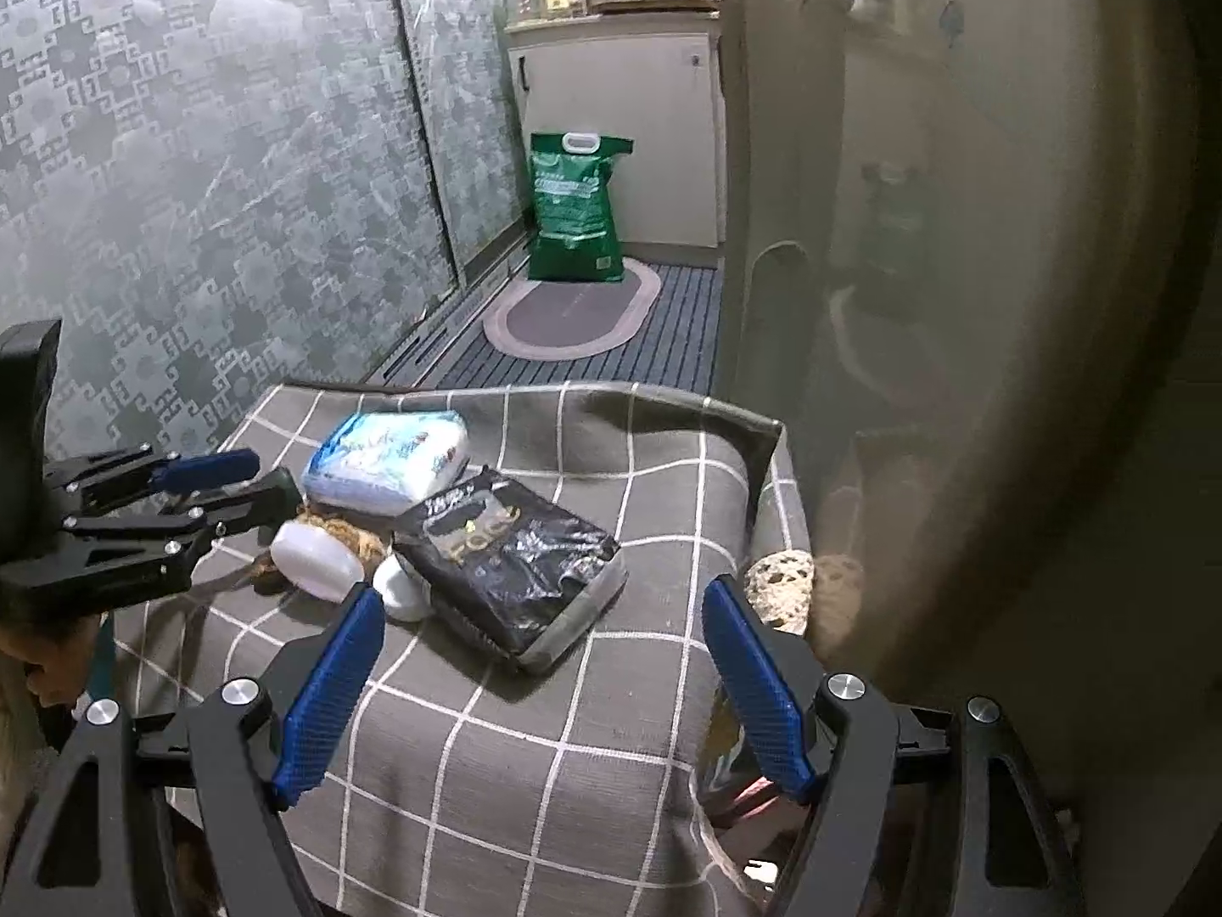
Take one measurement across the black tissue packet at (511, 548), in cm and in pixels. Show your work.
Real size ≈ 5.7 cm
Opposite edges: (461, 635), (541, 497)
Size in the image = √((541 − 461)² + (635 − 497)²) = 160 px
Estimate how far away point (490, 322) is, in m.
1.25
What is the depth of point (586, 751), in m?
0.13
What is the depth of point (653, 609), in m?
0.17
